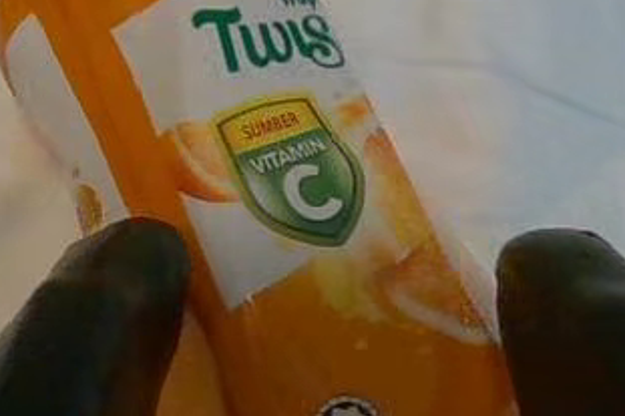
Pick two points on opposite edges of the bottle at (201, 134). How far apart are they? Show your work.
True size ≈ 4.8 cm
Edges: (72, 189), (352, 72)
Size in the image = √((352 - 72)² + (189 - 72)²) = 303 px
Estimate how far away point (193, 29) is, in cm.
12.2
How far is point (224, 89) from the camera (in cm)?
11.9
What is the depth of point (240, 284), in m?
0.11
